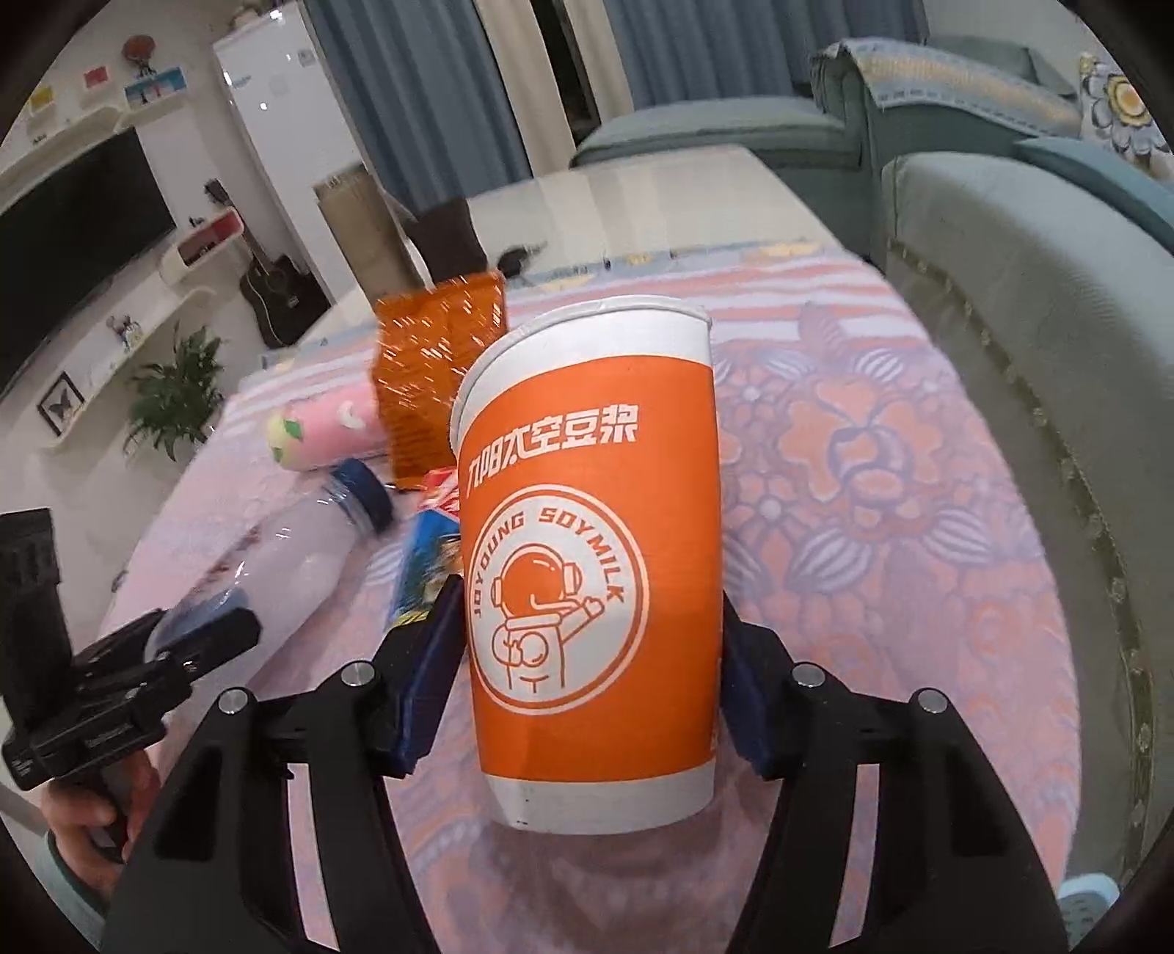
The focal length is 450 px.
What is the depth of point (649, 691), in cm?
7.9
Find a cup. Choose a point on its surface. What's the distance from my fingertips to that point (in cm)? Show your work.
Where the fingertips would meet: at (589, 602), depth ≈ 12.9 cm
Cup: at (594, 557), depth ≈ 8.6 cm
Forward = object depth - fingertip depth = 8.6 - 12.9 = -4.3 cm
Right of the fingertips ≈ 0.1 cm
Down from the fingertips ≈ -2.1 cm
Distance = sqrt(forward^2 + right^2 + down^2) = sqrt((-4.3)^2 + 0.1^2 + (-2.1)^2) = 4.8 cm
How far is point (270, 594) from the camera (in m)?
0.157
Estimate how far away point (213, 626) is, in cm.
12.3
